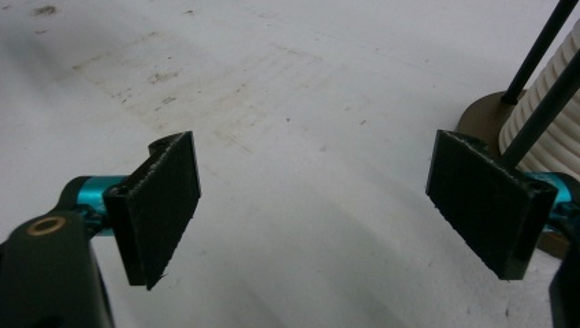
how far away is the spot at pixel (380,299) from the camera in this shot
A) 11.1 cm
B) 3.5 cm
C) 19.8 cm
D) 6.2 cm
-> A
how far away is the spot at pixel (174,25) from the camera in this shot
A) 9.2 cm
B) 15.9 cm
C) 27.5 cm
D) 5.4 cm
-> C
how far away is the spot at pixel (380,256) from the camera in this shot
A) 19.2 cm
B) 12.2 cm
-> B
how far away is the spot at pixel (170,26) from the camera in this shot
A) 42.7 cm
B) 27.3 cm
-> B
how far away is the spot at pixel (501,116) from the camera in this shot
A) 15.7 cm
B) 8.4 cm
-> A
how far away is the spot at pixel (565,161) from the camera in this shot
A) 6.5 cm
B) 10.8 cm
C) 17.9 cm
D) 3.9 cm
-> B
